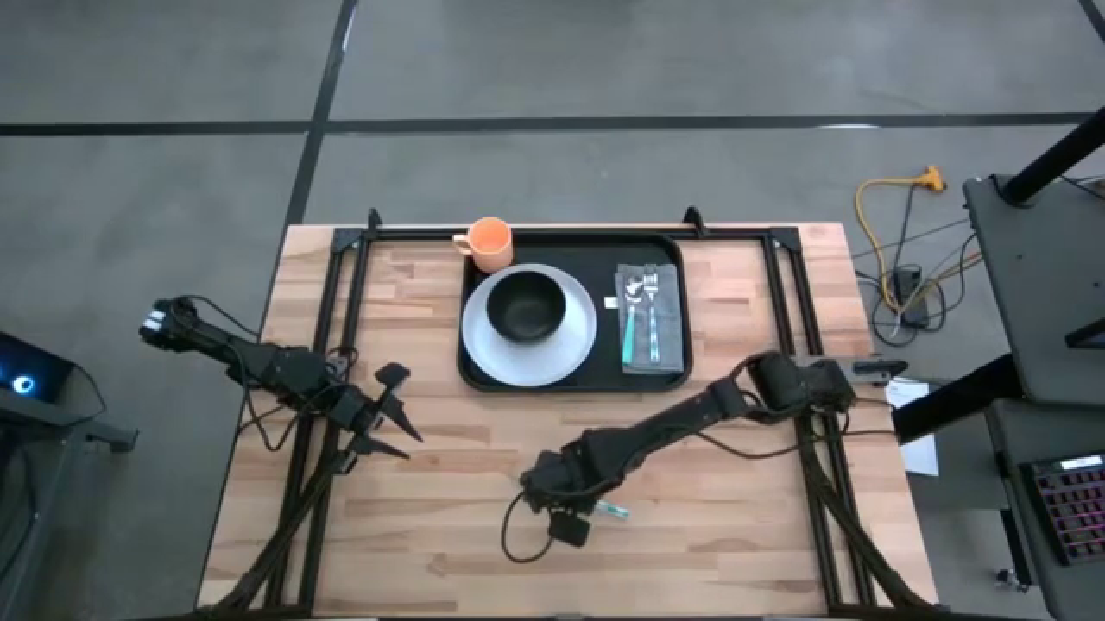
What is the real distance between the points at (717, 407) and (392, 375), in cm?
47.5
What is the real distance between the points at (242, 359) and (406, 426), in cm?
27.6
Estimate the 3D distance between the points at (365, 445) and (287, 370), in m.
0.158
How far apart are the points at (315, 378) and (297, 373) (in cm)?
2.5
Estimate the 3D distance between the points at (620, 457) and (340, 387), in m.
0.438
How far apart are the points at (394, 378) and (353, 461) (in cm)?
15.4
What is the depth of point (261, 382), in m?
0.842
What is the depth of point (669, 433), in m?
0.710
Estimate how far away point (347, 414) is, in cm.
77.7
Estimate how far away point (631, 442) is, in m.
0.732
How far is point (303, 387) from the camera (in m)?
0.764
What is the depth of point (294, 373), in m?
0.769
